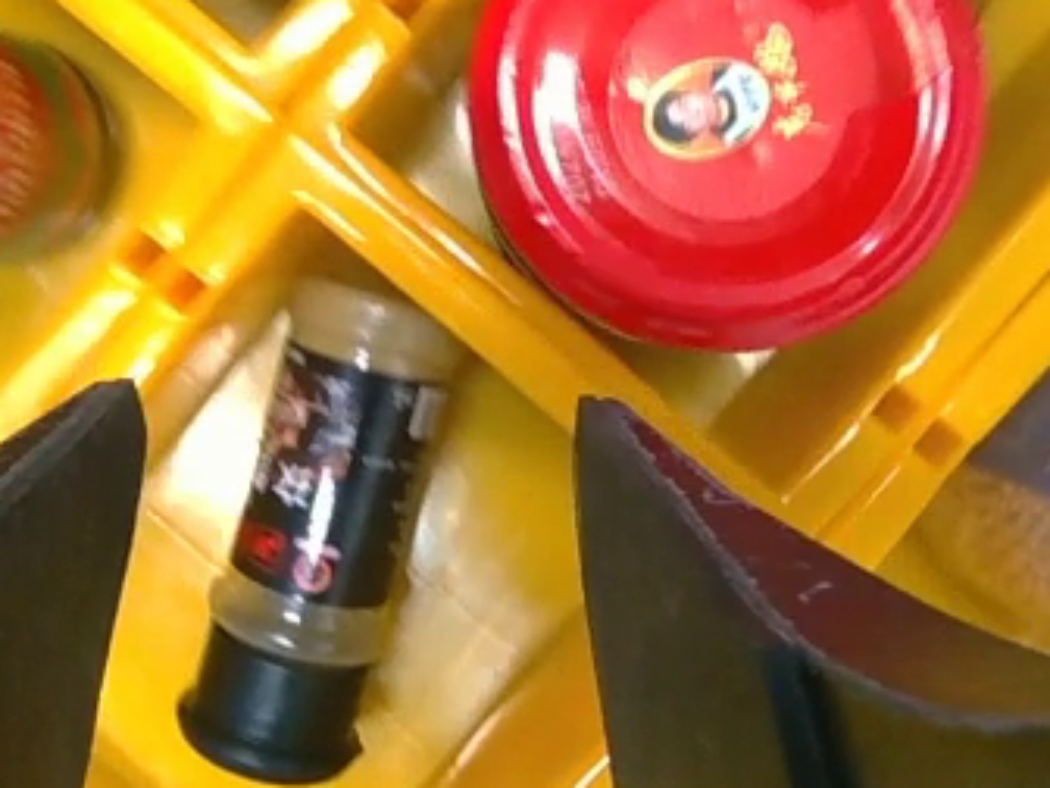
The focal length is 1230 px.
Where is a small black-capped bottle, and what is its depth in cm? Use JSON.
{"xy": [317, 533], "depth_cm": 25.2}
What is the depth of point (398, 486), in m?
0.256
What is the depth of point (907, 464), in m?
0.210
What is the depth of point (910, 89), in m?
0.153
